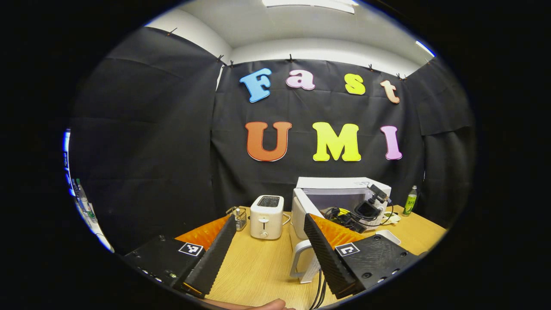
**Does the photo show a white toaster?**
Yes.

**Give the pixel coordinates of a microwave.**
(340, 196)

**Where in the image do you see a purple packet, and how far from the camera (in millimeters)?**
I can't tell, because I don't see any purple packet.

